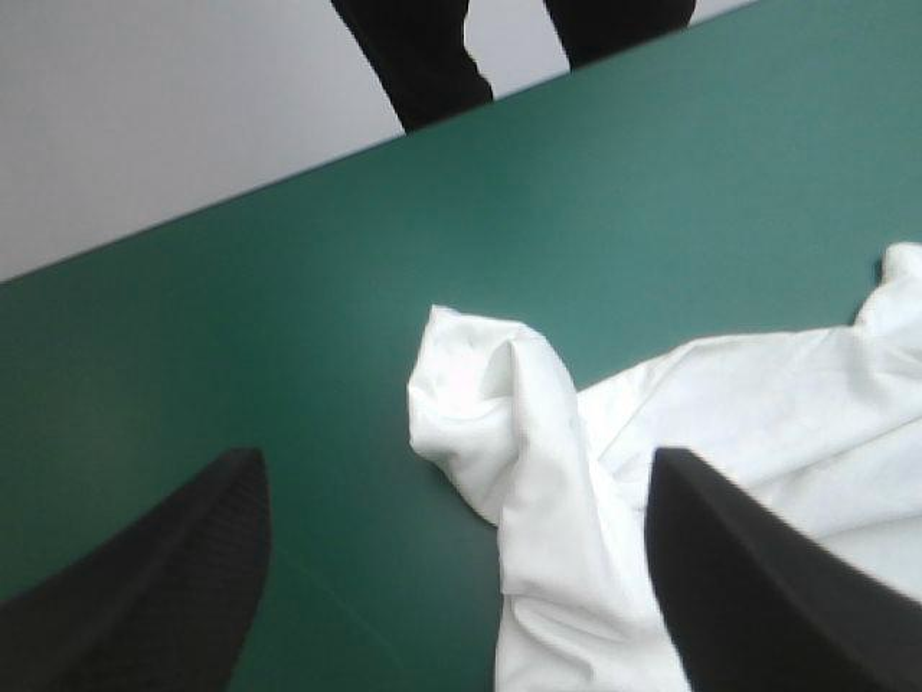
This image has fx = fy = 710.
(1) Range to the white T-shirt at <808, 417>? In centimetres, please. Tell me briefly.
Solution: It's about 38.6 centimetres away.
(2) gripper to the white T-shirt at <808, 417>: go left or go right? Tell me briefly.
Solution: From what I can see, right.
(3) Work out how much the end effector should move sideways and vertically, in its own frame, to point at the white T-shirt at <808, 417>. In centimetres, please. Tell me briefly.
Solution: Move the gripper 19.1 centimetres right and 11.9 centimetres down.
